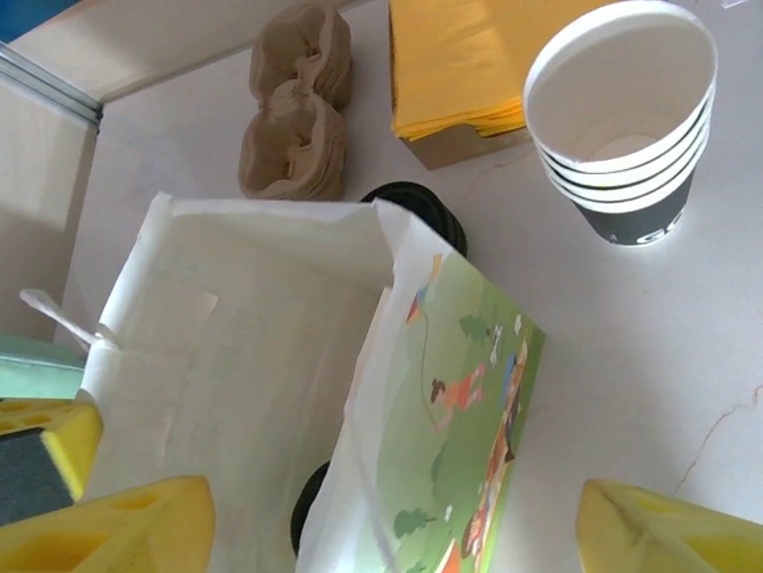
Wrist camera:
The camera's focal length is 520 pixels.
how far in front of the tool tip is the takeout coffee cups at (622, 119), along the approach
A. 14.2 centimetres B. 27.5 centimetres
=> B
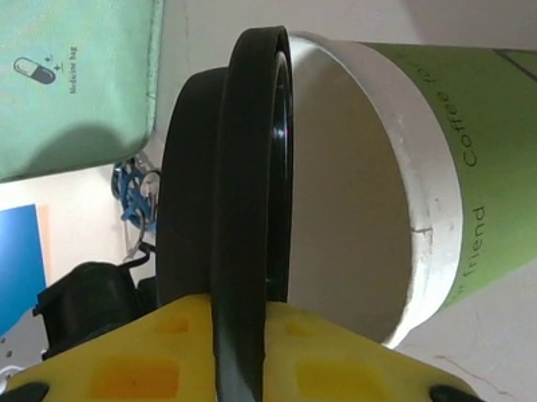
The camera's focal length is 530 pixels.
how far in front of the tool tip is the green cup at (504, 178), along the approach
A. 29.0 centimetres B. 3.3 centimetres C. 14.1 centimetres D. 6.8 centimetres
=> B
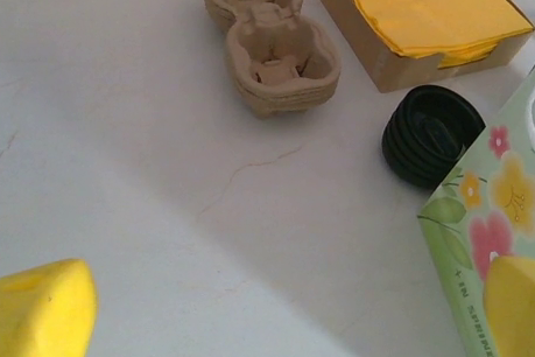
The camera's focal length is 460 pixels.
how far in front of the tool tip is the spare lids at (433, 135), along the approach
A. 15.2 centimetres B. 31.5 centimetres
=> B
